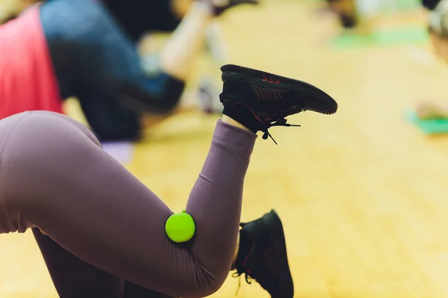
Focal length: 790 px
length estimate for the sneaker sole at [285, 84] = 0.9 feet.
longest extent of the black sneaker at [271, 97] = 0.8 feet.
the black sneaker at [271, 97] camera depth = 5.7 feet.
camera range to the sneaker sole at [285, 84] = 5.6 feet.
